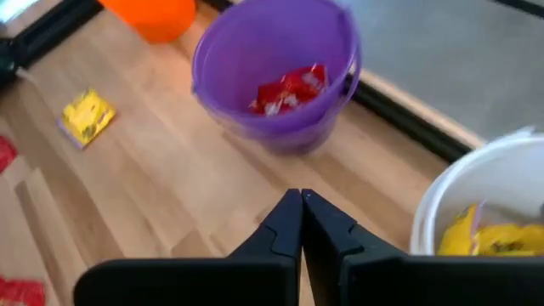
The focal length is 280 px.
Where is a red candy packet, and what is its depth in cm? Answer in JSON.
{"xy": [286, 94], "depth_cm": 31.6}
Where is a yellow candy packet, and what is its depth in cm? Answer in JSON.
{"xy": [87, 115], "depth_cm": 40.9}
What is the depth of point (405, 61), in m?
1.32
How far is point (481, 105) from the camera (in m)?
1.16
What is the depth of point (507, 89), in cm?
115.9
